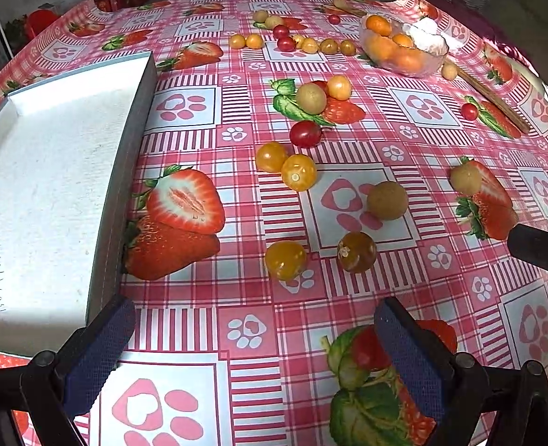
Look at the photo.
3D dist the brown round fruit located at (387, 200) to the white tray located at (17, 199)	0.279 m.
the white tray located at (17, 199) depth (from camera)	0.167 m.
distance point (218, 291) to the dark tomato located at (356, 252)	0.076 m.
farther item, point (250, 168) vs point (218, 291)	Point (250, 168).
